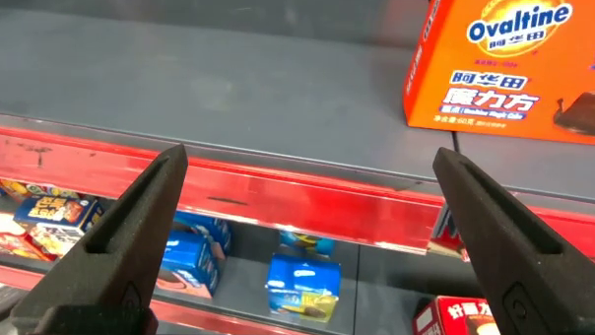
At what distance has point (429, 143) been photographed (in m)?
0.206

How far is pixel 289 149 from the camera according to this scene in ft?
0.658

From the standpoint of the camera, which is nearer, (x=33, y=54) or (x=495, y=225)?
(x=495, y=225)

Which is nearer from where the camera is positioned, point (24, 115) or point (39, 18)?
point (24, 115)

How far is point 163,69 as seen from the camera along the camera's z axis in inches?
9.90

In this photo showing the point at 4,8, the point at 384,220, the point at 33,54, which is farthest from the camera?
the point at 4,8

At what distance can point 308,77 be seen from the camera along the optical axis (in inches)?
9.68

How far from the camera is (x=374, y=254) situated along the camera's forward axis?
0.594 m

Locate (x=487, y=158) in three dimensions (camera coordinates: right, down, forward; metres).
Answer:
(0.114, -0.006, 0.196)

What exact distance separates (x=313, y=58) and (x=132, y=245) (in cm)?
22.0

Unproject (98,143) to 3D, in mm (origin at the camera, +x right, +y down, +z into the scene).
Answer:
(-128, -16, 204)

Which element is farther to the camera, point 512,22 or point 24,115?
point 24,115

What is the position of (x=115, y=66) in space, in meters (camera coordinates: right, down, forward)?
(-0.146, -0.081, 0.254)

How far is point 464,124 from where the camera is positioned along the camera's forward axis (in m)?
0.204

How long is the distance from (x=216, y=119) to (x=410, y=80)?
0.428ft

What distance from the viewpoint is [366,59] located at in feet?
0.858

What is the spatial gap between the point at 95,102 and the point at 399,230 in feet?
0.735

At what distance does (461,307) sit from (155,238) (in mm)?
455

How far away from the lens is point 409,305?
540 mm

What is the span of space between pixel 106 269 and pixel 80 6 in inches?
14.02

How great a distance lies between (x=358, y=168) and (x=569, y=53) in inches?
4.67

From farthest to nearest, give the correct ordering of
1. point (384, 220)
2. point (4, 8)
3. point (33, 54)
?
1. point (4, 8)
2. point (33, 54)
3. point (384, 220)

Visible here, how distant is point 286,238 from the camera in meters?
0.566
